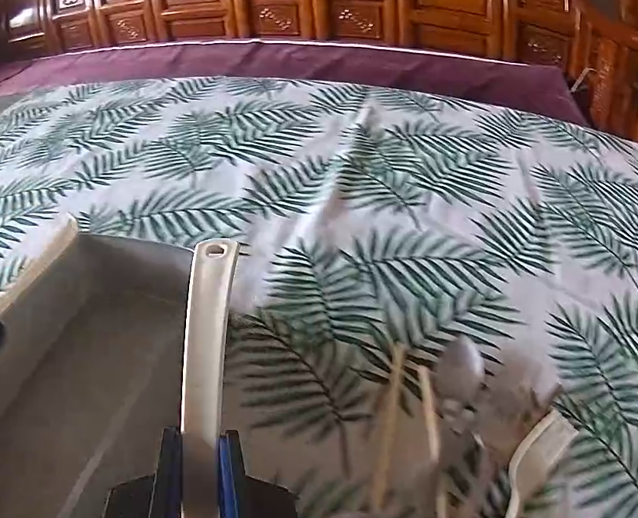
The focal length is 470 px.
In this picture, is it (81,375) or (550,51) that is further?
(550,51)

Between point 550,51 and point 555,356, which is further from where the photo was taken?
point 550,51

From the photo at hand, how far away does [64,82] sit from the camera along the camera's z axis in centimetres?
107.9

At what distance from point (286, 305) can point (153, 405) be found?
12.4cm

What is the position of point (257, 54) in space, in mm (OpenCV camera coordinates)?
(-123, -492, 1060)

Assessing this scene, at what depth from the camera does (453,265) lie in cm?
34.6

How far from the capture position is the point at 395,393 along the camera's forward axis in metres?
0.265

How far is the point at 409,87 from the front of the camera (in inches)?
34.94

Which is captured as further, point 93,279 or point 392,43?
point 392,43

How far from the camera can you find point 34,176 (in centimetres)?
47.1

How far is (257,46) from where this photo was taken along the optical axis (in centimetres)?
111.9

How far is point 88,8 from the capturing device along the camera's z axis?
1.276 meters

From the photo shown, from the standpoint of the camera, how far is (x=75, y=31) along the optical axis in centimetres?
132.4

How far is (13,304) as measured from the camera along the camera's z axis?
24.8 cm

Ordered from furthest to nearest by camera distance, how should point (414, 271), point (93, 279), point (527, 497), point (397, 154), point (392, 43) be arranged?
point (392, 43), point (397, 154), point (414, 271), point (93, 279), point (527, 497)

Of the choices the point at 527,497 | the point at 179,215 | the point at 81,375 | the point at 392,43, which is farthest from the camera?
the point at 392,43

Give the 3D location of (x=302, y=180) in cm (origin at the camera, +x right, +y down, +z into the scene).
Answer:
(-1.3, -7.1, 42.8)

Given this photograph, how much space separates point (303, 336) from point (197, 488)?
0.188 meters

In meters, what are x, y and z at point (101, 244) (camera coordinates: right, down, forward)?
(-0.143, -0.012, 0.293)

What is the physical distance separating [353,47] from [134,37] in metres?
0.702

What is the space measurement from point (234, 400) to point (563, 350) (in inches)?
8.70

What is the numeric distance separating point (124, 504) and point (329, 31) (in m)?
1.267

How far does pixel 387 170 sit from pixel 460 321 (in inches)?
7.33
